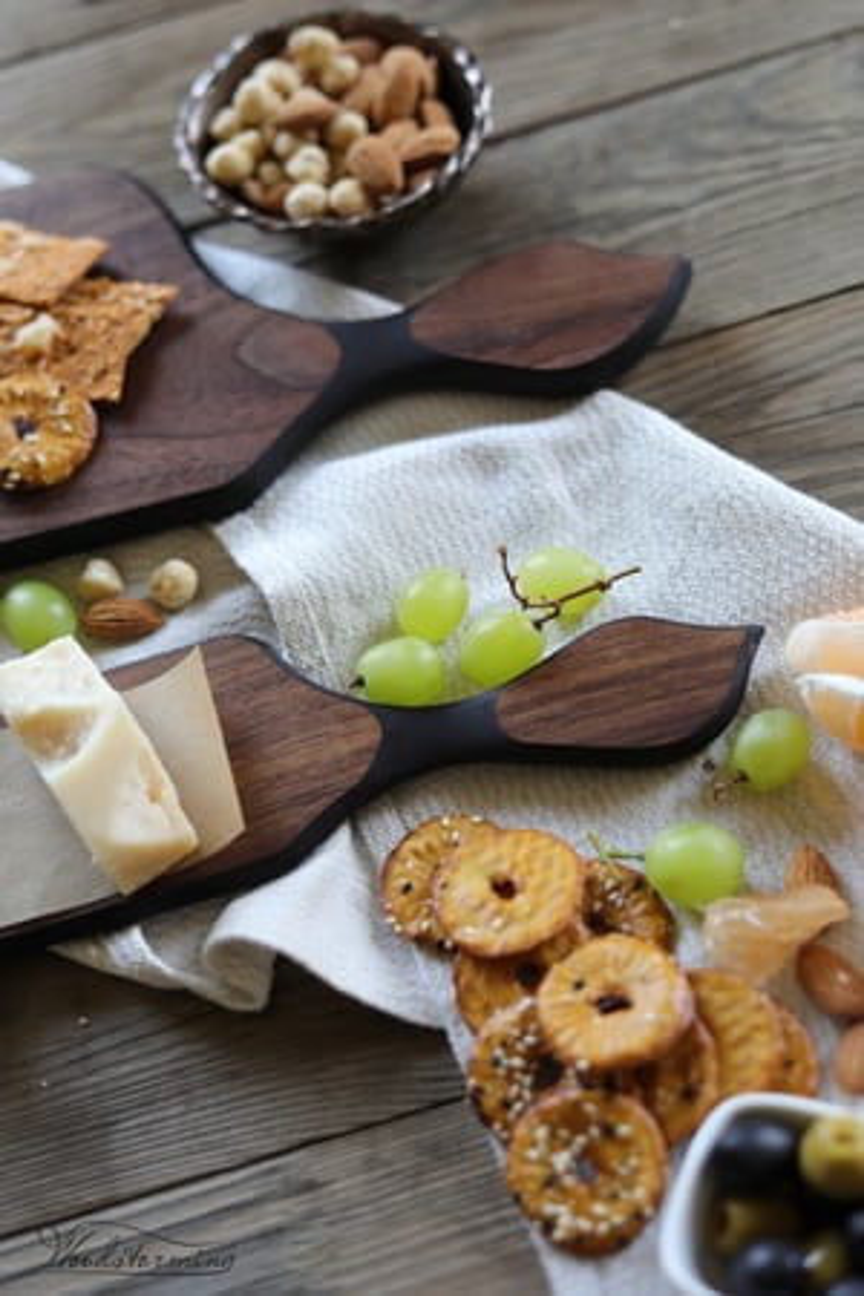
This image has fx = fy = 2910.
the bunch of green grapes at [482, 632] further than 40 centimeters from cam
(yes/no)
Yes
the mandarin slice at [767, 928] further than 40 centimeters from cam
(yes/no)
Yes
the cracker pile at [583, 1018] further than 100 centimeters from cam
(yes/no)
No
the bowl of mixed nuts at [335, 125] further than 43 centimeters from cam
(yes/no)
Yes
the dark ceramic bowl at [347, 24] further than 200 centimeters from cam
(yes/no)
No
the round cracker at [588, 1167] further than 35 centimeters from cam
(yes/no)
Yes
